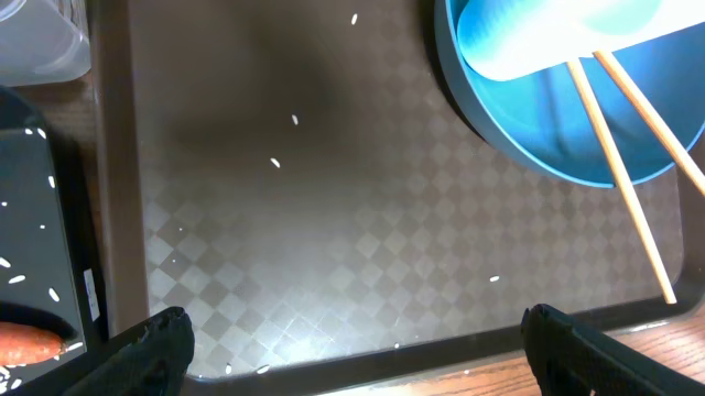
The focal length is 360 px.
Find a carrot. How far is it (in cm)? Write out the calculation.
Location: (30, 344)
Edges: (31, 327), (31, 363)
Size in the image = 363 - 327 = 36 px
True size ≈ 1.6 cm
Depth = focal length · true size / size in the image = 360 · 1.6 / 36 = 16.0 cm
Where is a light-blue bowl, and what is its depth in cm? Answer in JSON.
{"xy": [524, 111], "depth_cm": 24.5}
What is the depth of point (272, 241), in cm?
20.2
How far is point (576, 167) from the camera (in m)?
0.233
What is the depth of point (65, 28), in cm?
15.3
